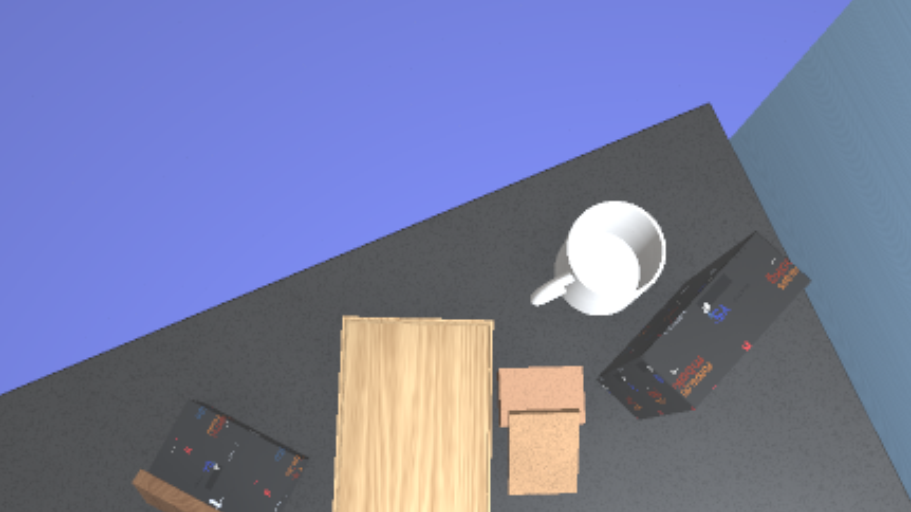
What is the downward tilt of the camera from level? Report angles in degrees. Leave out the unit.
79

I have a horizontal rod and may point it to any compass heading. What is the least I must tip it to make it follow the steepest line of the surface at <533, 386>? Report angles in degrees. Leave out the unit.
0

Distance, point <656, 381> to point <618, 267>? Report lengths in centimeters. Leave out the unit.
23

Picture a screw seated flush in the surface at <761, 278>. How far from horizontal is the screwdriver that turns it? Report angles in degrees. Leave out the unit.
90

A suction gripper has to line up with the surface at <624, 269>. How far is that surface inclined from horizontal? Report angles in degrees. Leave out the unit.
0

